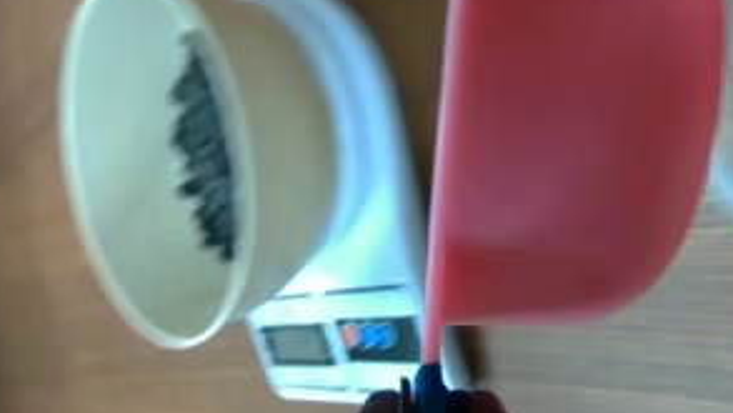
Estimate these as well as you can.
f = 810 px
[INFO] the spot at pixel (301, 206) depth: 335 mm
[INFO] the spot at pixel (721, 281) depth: 278 mm
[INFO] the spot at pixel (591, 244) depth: 90 mm
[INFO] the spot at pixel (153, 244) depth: 432 mm
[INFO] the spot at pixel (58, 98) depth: 705 mm
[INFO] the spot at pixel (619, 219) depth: 89 mm
